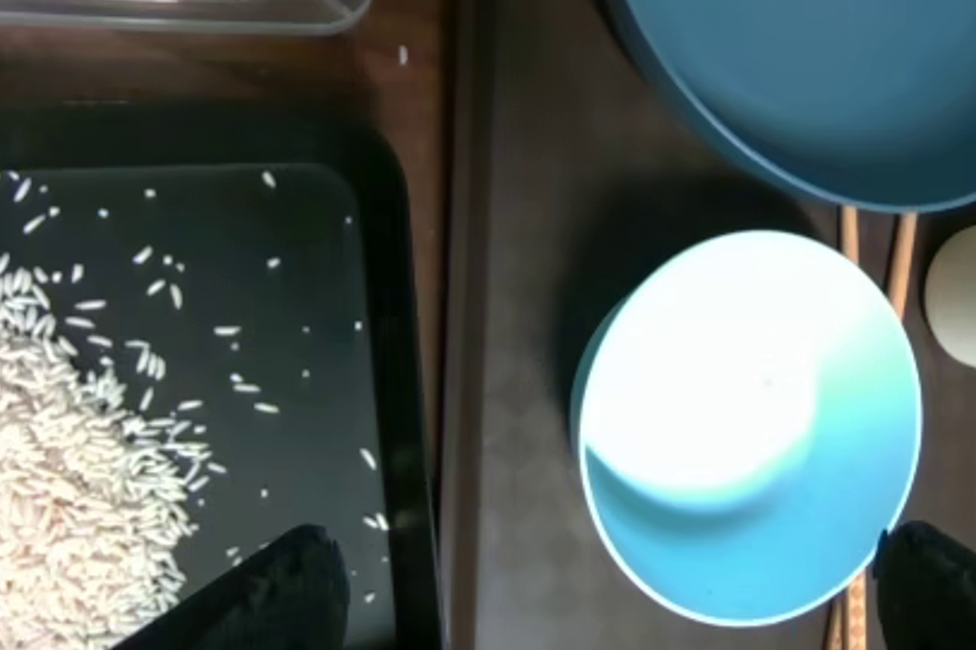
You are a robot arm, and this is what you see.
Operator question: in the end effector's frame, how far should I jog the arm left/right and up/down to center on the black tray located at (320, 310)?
The sideways and vertical offset from the gripper's axis to the black tray located at (320, 310) is 8.6 cm to the left and 3.8 cm down.
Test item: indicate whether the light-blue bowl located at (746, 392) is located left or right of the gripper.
I'm going with right.
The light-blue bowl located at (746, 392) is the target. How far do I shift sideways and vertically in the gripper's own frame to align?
The in-plane displacement from the gripper axis to the light-blue bowl located at (746, 392) amounts to 5.2 cm to the right and 8.7 cm down.
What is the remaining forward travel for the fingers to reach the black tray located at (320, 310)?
About 13.9 cm, forward only.
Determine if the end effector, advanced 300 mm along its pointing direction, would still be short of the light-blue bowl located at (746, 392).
no
